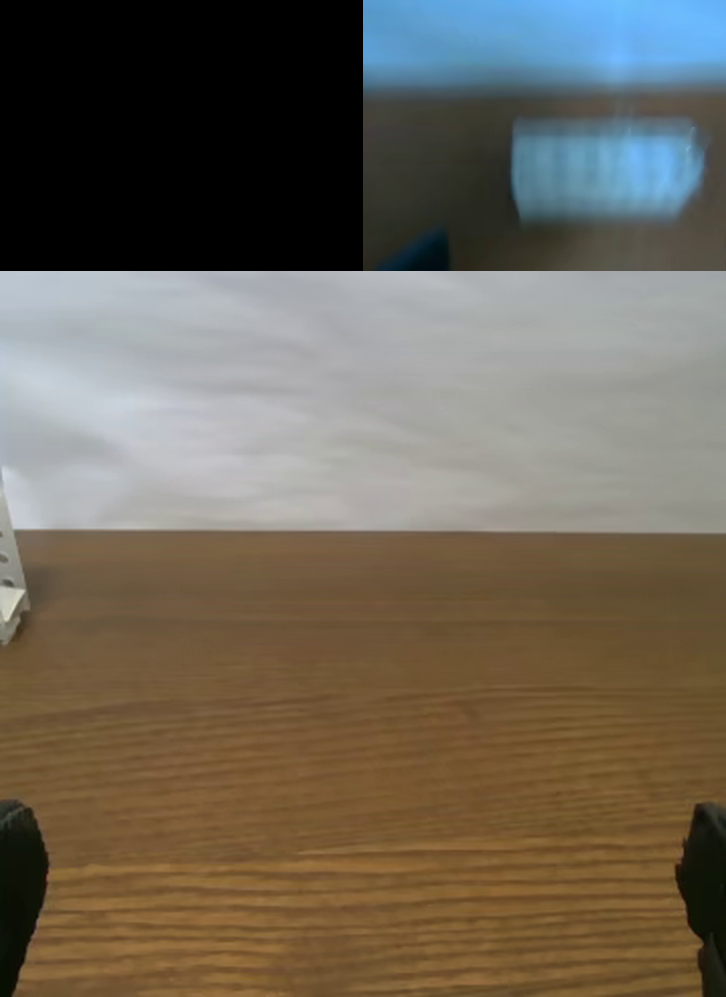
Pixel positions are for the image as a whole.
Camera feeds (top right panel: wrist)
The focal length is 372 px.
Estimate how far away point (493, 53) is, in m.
0.486
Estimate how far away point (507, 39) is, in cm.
46.4
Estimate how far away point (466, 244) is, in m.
0.383
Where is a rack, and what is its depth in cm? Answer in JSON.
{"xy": [606, 169], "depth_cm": 34.8}
